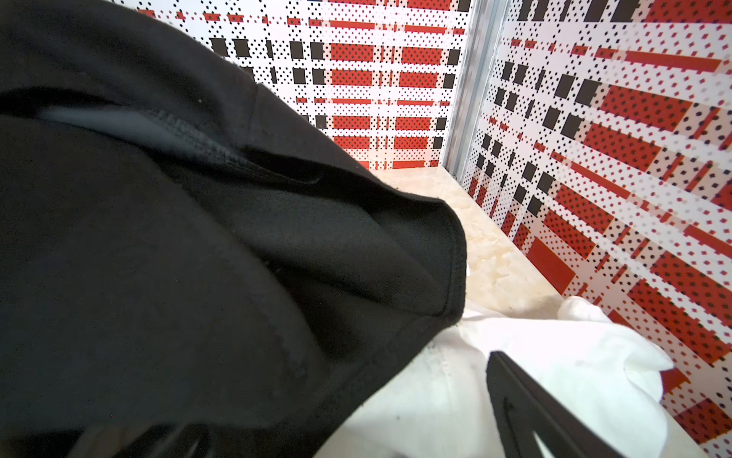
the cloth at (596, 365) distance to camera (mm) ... 147
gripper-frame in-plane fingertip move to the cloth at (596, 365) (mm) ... 131 right and 47 down
